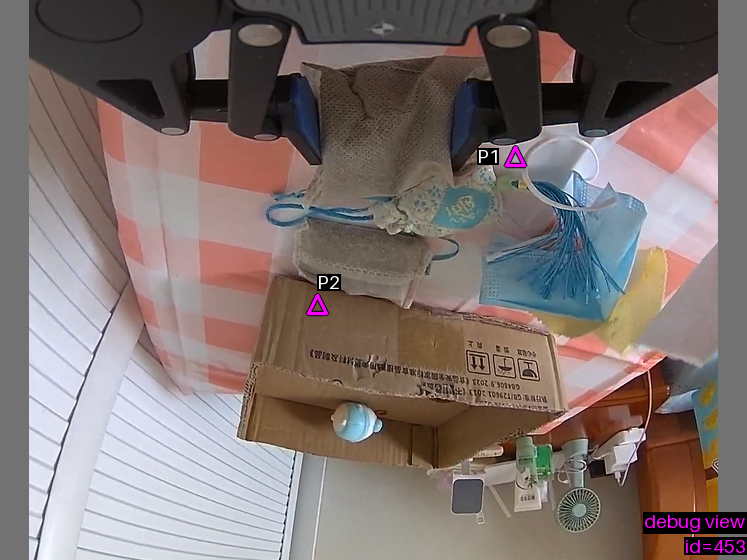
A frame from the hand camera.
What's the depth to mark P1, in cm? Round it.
21 cm
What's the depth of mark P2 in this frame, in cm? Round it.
29 cm
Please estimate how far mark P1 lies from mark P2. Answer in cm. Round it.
16 cm
